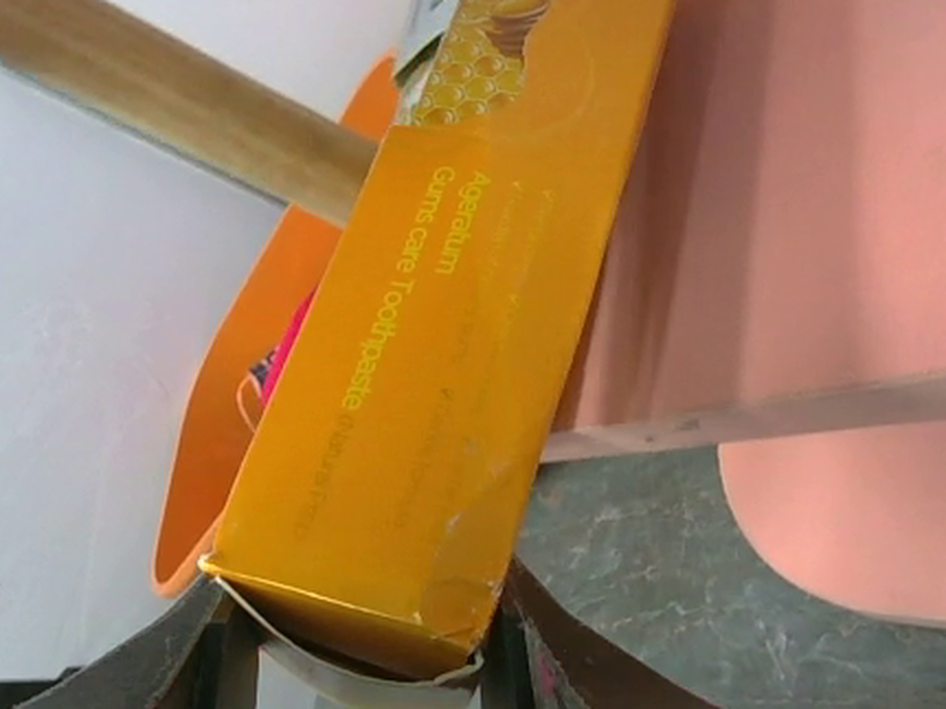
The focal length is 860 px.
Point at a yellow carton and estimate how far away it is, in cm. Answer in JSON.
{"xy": [372, 519], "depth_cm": 11.2}
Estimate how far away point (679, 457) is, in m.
0.44
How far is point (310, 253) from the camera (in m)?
0.69
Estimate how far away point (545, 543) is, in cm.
51.2
